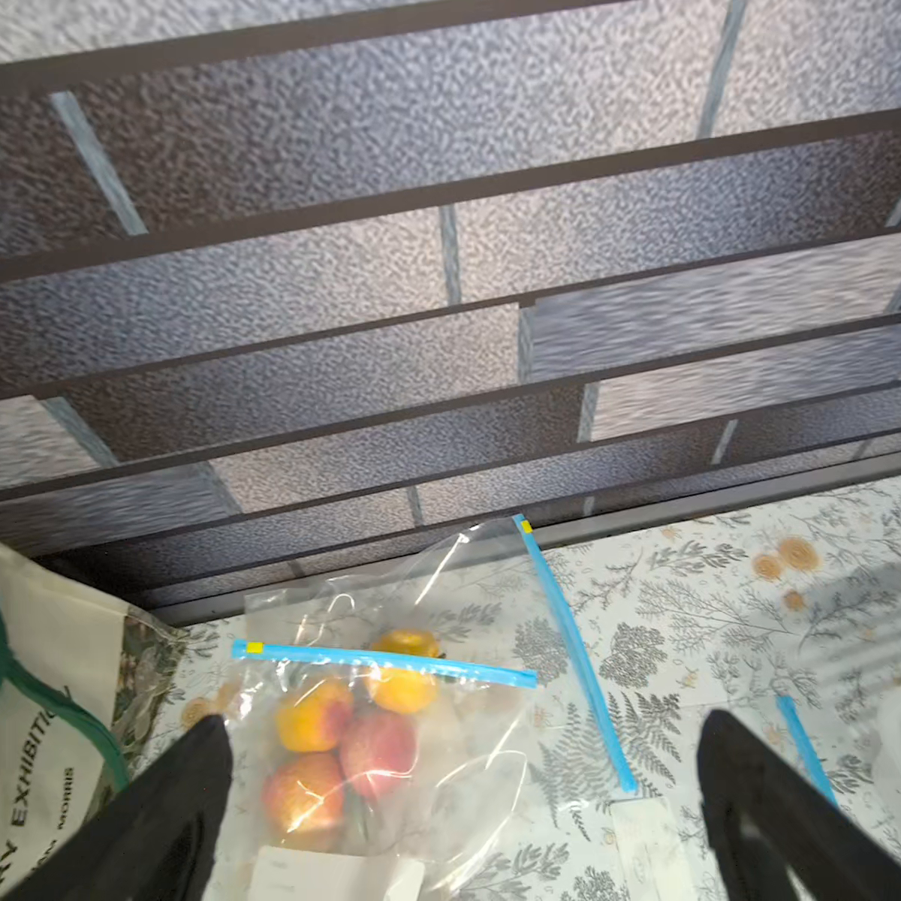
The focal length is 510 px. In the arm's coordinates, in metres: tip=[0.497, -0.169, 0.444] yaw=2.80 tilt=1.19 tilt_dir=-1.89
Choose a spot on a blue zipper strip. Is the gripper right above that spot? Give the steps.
Blue zipper strip: pixel (583, 667)
Going straight down, the gripper lands at: (492, 877)
Error right in the picture ≈ 0.096 m
Error up in the picture ≈ 0.148 m
Picture right, in the arm's axes = (cos(yaw), sin(yaw)) = (cos(2.80), sin(2.80)) = (-0.942, 0.335)
Picture up, in the arm's axes = (-sin(yaw), cos(yaw)) = (-0.335, -0.942)
Move = error right × picture right + error up × picture up = 0.096 × (-0.942, 0.335) + 0.148 × (-0.335, -0.942) = (-0.140, -0.107) m
Target = tip + move = (0.497, -0.169) + (-0.140, -0.107) = (0.357, -0.276) m
Distance to move = √((-0.140)² + (-0.107)²) = 0.176 m
Lined up (within 0.02 m)? 0.176 ≥ 0.02, so no
